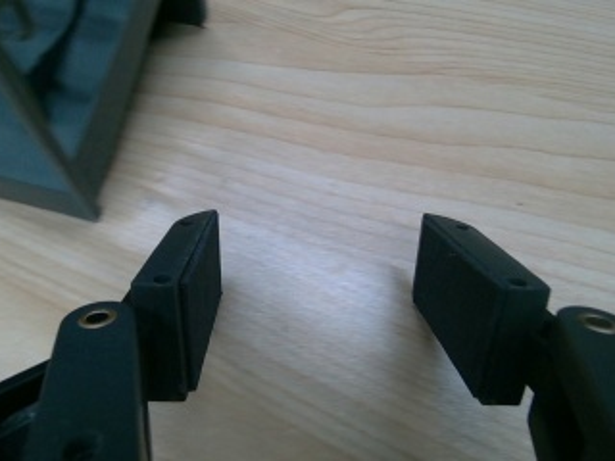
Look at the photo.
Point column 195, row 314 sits 71 millimeters from the camera.
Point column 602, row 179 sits 133 millimeters from the camera.
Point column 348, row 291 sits 111 millimeters from the camera.
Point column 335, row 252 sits 116 millimeters from the camera.
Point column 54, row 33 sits 111 millimeters from the camera.
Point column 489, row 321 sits 70 millimeters from the camera.
